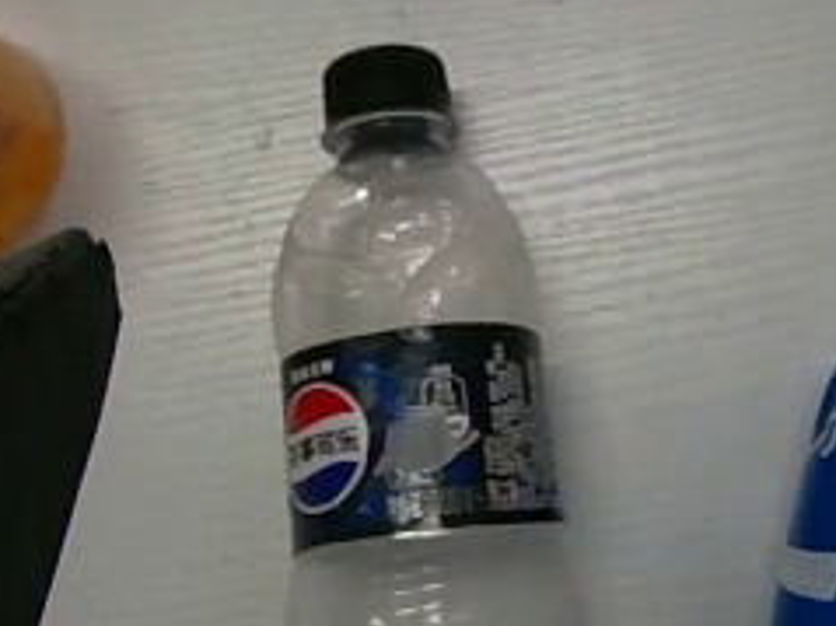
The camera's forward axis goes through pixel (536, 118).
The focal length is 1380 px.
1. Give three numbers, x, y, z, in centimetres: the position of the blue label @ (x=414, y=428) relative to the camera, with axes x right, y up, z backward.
(-2.4, -6.2, -27.3)
